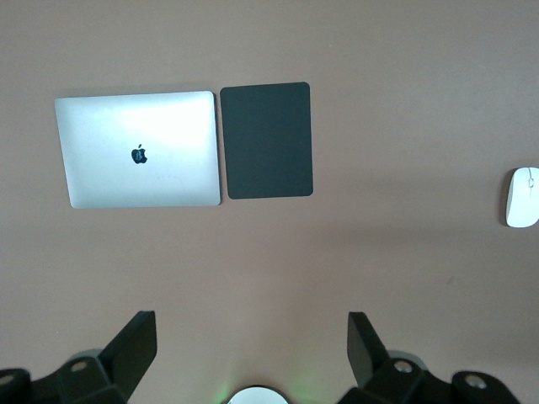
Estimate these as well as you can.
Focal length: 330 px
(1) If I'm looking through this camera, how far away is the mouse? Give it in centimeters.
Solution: Close to 58.8 cm.
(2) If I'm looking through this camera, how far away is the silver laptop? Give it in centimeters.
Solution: Close to 61.8 cm.
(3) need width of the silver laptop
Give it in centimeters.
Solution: Roughly 21.0 cm.
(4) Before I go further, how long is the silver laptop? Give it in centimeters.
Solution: Around 30.5 cm, longest side.
